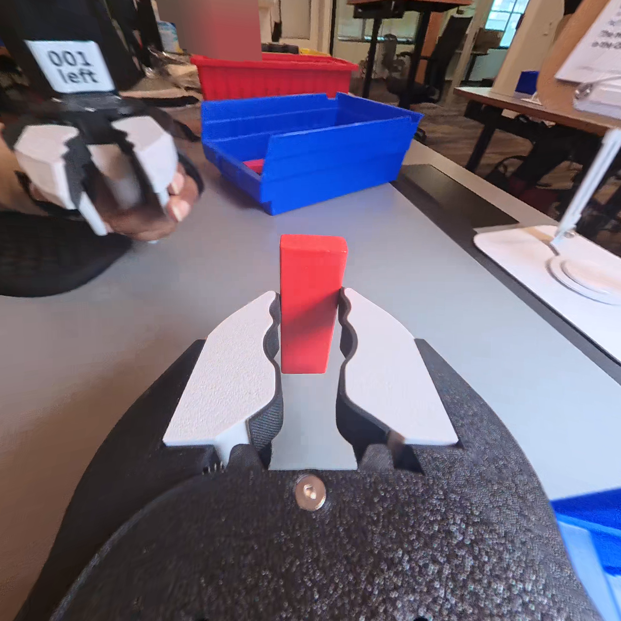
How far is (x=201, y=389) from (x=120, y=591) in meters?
0.041

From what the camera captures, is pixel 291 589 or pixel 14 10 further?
pixel 14 10

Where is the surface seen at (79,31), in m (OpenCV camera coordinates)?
(-0.157, -0.190, 0.177)

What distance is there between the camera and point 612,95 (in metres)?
0.212

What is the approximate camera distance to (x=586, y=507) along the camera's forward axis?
0.329 ft

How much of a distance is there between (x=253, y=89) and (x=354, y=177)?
0.488 m

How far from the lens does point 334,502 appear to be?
0.048 meters

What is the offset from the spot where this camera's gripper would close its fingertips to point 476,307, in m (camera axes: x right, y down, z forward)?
(0.170, 0.005, 0.122)

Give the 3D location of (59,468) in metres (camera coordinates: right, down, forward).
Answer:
(-0.150, 0.094, 0.156)

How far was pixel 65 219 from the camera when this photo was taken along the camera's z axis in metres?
0.307

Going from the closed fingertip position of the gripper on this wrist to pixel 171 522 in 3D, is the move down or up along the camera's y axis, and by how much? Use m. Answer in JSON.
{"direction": "down", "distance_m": 0.045}

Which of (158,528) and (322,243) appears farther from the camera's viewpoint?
(322,243)

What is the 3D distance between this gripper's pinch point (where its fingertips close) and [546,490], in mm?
188

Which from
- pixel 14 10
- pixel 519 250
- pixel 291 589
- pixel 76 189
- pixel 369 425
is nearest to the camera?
pixel 291 589

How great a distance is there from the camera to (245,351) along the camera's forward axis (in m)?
0.089

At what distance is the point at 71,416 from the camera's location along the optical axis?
6.94 inches

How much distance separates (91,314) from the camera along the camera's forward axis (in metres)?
0.237

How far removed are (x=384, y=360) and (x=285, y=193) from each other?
0.333 metres

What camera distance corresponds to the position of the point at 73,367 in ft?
0.659

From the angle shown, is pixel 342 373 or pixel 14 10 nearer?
pixel 342 373

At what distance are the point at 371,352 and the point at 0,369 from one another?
0.278 metres

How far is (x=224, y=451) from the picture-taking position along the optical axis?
0.208 ft

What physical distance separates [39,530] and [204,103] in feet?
1.682

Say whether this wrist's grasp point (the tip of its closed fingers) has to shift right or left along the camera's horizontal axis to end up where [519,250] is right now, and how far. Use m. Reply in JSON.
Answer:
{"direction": "right", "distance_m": 0.268}

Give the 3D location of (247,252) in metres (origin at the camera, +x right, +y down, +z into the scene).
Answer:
(-0.076, -0.070, 0.314)

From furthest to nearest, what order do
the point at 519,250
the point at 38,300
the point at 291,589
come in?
the point at 519,250, the point at 38,300, the point at 291,589
